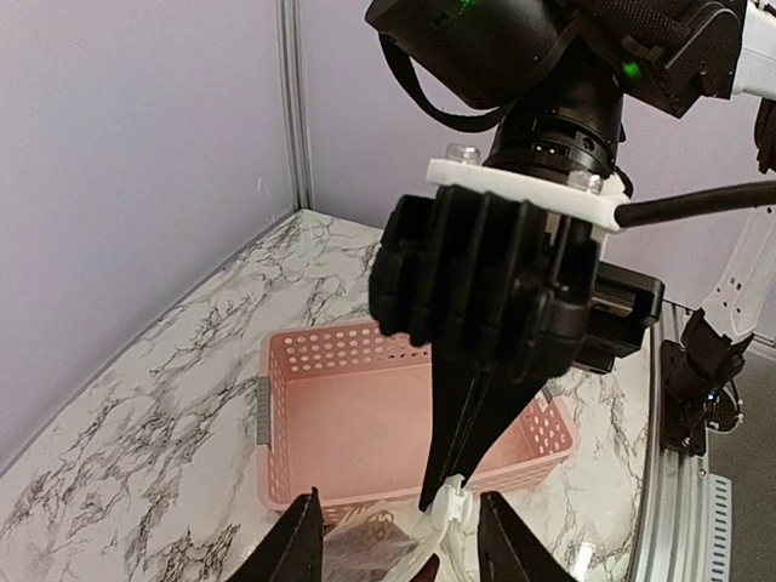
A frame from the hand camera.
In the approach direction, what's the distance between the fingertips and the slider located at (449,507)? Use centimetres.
2.0 centimetres
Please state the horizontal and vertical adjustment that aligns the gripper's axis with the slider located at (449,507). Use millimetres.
right: 16 millimetres, down: 25 millimetres
